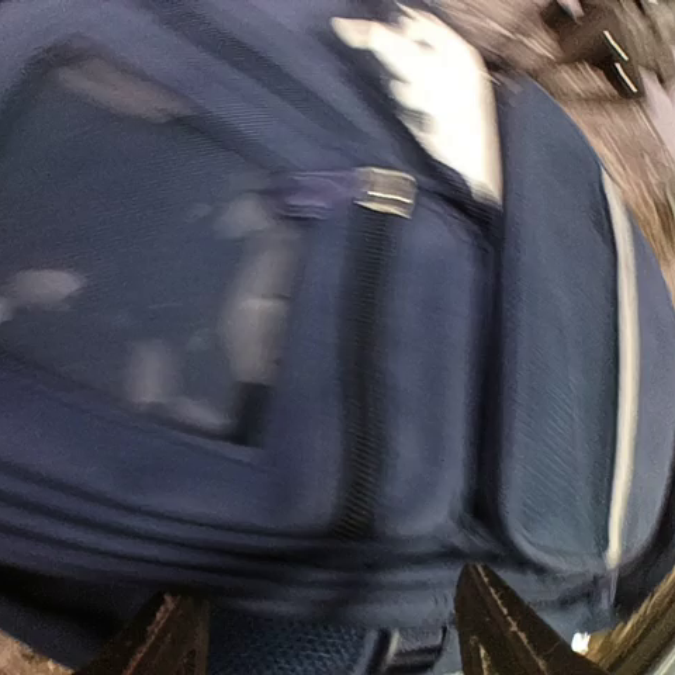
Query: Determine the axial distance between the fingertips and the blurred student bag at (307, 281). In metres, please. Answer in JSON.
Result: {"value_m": 0.066}
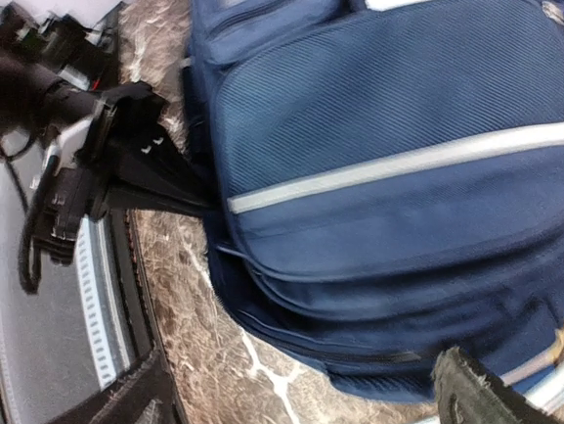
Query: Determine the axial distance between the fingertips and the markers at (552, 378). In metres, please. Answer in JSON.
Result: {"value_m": 0.040}
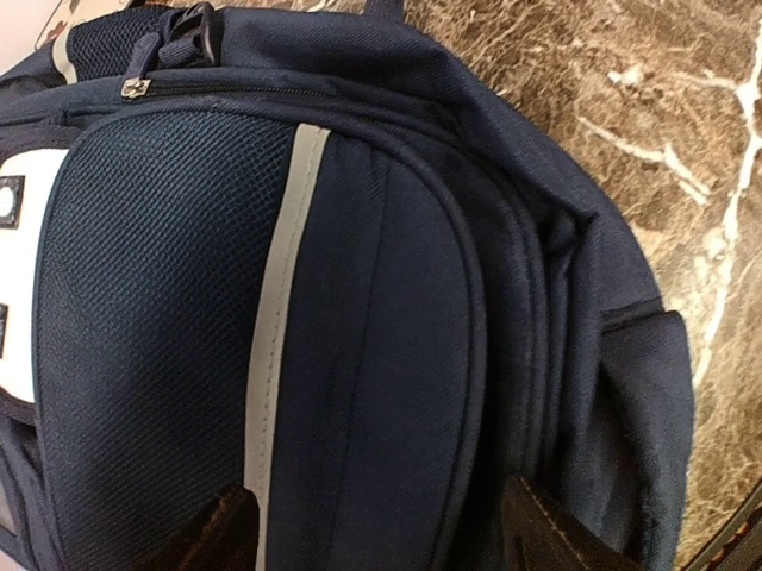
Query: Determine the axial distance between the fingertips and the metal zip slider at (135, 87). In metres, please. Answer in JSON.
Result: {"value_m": 0.099}
